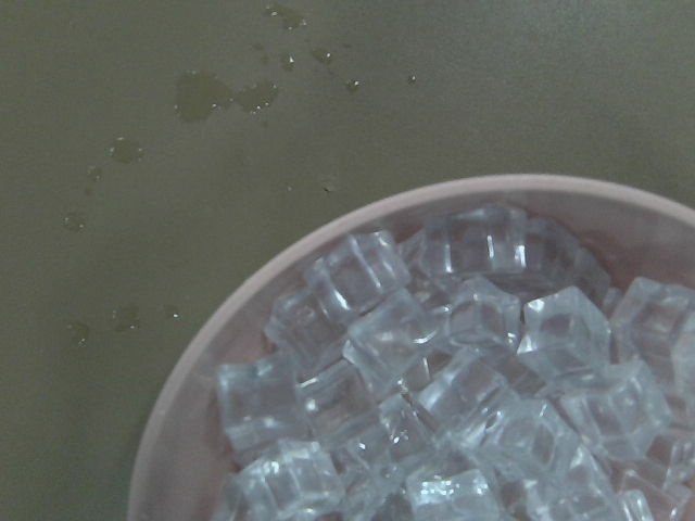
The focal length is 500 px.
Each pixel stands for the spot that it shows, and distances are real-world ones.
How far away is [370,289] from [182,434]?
6.9 cm

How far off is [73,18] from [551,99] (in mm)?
199

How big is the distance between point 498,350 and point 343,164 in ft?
0.327

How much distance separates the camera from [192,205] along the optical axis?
0.710ft

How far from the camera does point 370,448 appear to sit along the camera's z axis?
0.165m

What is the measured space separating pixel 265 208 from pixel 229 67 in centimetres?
6.0

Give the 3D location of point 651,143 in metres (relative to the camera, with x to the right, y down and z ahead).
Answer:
(0.127, -0.048, 0.210)

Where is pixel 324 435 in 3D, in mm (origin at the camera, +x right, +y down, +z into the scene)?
(-8, 58, 164)

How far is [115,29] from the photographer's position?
0.206m

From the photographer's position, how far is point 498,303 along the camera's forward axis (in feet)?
0.529

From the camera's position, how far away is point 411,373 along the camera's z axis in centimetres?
16.3

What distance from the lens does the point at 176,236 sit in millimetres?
219

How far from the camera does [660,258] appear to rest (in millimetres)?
146

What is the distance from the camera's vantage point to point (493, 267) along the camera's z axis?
15.8cm

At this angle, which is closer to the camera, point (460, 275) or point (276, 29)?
point (460, 275)

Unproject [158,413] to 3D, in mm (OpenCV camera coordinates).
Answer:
(-48, 39, 125)

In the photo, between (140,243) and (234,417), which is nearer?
(234,417)

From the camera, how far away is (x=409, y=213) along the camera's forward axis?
5.82 inches

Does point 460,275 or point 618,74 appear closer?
point 460,275

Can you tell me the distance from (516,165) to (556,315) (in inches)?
3.02

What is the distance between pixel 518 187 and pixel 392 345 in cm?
6.6
